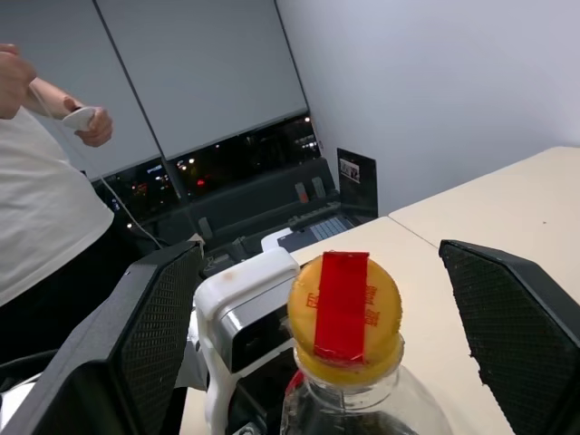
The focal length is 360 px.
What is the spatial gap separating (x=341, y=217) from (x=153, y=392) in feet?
3.395

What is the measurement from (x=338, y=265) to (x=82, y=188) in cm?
89.9

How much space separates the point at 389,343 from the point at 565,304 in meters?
0.036

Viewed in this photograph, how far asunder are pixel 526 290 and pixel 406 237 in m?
0.544

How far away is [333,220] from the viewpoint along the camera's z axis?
1089 mm

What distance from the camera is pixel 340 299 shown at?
88 mm

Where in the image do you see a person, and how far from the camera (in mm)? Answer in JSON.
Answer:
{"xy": [42, 212], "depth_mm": 743}

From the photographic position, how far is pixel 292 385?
11.8 centimetres

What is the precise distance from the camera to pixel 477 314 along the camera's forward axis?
8.6 centimetres

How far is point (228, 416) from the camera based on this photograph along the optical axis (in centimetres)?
17.5

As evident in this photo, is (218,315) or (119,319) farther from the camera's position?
(218,315)

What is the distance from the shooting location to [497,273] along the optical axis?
3.05 inches

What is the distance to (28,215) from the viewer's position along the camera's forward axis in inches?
28.38

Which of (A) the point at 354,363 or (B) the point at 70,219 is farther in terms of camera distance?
(B) the point at 70,219

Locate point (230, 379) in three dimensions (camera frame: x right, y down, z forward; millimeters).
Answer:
(-26, 75, 166)

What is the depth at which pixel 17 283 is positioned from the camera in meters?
0.683

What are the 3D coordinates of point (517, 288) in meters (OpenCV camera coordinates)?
(0.046, 0.014, 0.071)

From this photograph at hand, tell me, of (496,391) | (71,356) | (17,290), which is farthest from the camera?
(17,290)
